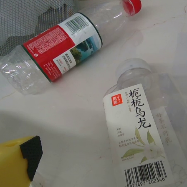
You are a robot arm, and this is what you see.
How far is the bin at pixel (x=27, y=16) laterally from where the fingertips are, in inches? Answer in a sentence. The left/right gap between the gripper fingers and the bin at pixel (x=27, y=16) measures 5.2 inches left.
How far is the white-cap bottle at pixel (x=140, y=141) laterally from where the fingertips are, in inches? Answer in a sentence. The left/right gap between the gripper fingers and the white-cap bottle at pixel (x=140, y=141) measures 0.5 inches right.
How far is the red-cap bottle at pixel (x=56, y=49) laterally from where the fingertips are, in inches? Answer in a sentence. The left/right gap between the gripper fingers and the red-cap bottle at pixel (x=56, y=49) measures 3.1 inches left.
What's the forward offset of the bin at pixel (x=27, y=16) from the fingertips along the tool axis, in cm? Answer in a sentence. The remaining forward travel before the fingers are even with the bin at pixel (x=27, y=16) is 18.1 centimeters.
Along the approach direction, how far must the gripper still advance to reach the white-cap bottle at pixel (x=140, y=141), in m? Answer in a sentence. Only counting the approach direction, the white-cap bottle at pixel (x=140, y=141) is forward of the fingertip plane by 0.016 meters.
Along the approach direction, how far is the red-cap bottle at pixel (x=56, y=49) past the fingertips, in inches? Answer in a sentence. The along-axis distance from the fingertips to the red-cap bottle at pixel (x=56, y=49) works out to 5.3 inches.
